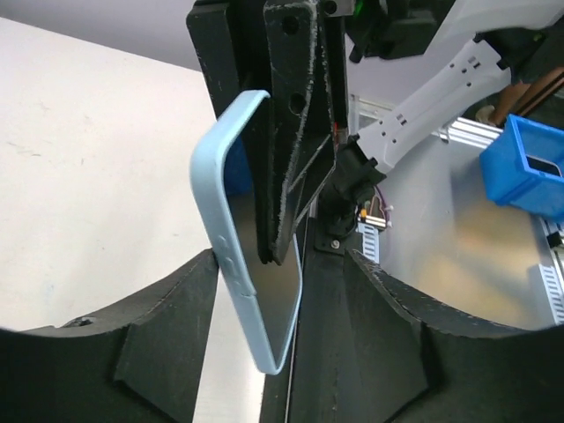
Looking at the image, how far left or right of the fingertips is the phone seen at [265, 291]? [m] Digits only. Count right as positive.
-0.008
